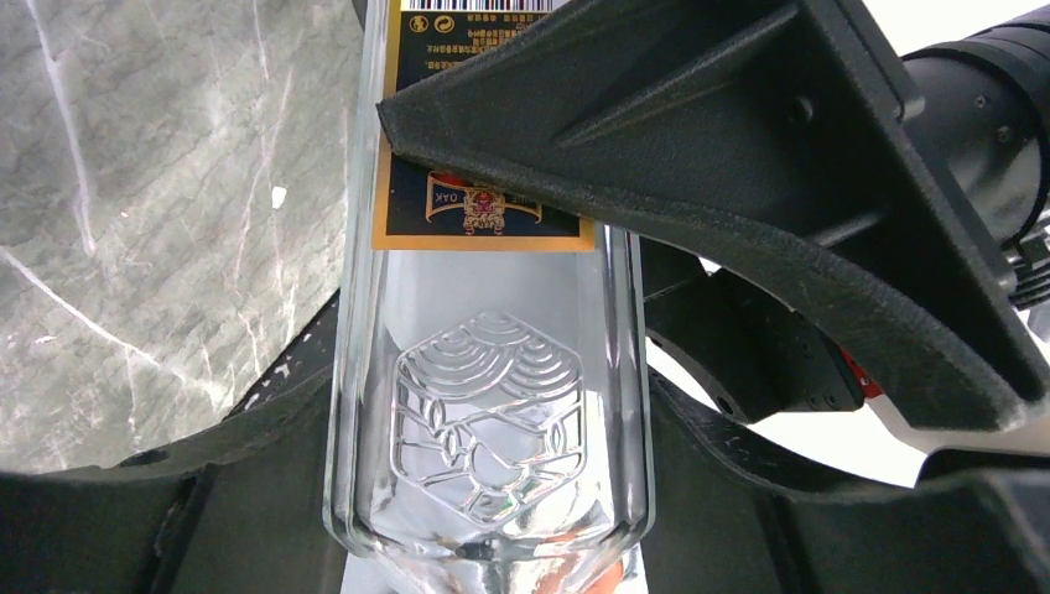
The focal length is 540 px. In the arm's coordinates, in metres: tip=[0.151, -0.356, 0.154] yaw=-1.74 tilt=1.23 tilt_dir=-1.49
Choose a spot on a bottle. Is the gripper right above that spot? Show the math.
Bottle: at (490, 473)
Where the gripper would land: (137, 264)
Gap right in the image: about -0.049 m (measured in the arm's xy plane; from this camera angle, the point appears right of the landing spot)
Gap up in the image: about 0.024 m (measured in the arm's xy plane; from this camera angle, the point appears below the landing spot)
Image right, in the arm's axes = (cos(yaw), sin(yaw)) = (cos(-1.74), sin(-1.74)) = (-0.168, -0.986)
Image up, in the arm's axes = (-sin(yaw), cos(yaw)) = (0.986, -0.168)
Move = gap right * image right + gap up * image up = -0.049 * (-0.168, -0.986) + 0.024 * (0.986, -0.168) = (0.032, 0.044) m
Target = tip + move = (0.151, -0.356) + (0.032, 0.044) = (0.183, -0.312) m
Length of the move = sqrt(0.032^2 + 0.044^2) = 0.054 m
Lined up (within 0.02 m)? 0.054 >= 0.02, so no
